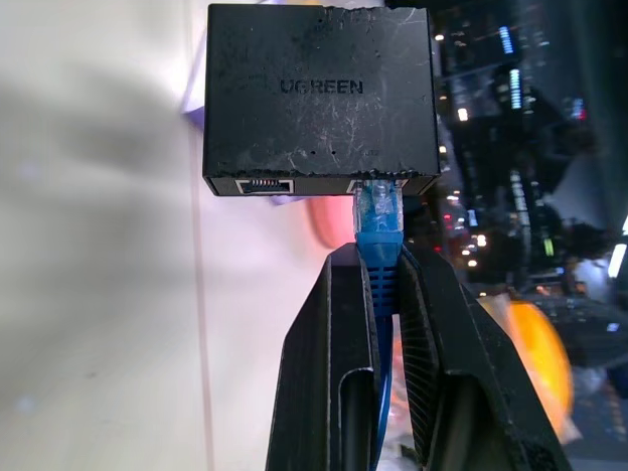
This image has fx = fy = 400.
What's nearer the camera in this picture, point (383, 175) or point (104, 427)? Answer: Point (383, 175).
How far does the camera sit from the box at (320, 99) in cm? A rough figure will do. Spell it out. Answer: Nine centimetres.
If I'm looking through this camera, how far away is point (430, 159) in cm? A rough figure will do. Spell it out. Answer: Nine centimetres.
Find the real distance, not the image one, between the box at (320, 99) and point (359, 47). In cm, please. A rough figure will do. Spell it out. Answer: Two centimetres.
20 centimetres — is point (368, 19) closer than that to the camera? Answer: Yes.
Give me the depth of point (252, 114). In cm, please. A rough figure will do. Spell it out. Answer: Nine centimetres.
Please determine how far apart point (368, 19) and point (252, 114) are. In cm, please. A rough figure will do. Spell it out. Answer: Four centimetres.
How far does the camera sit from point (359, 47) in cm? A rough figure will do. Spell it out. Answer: Ten centimetres.
